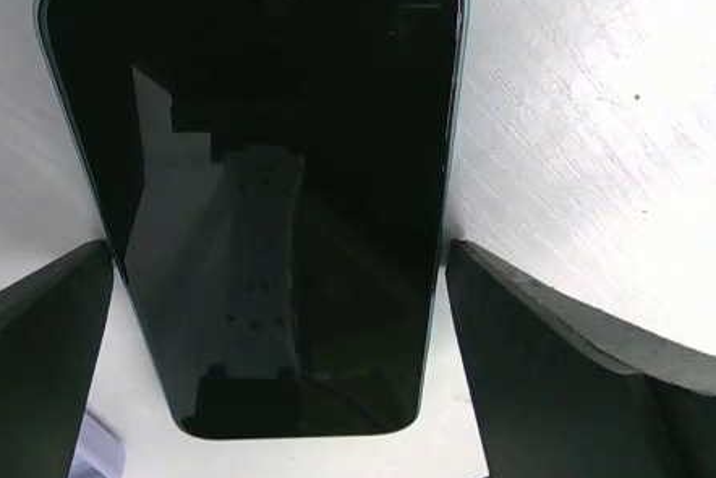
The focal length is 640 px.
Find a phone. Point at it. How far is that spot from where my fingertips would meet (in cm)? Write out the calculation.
Where the fingertips would meet: at (266, 259), depth ≈ 14.9 cm
Phone: at (258, 86), depth ≈ 11.0 cm
Ahead = object depth − fingertip depth = 11.0 − 14.9 = -3.9 cm
Right of the fingertips ≈ -0.1 cm
Down from the fingertips ≈ -3.4 cm
Straight-line distance = √(ahead² + right² + down²) = √((-3.9)² + (-0.1)² + (-3.4)²) = 5.2 cm
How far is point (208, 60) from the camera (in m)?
0.11
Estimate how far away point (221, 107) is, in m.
0.11
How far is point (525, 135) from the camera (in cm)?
12.3
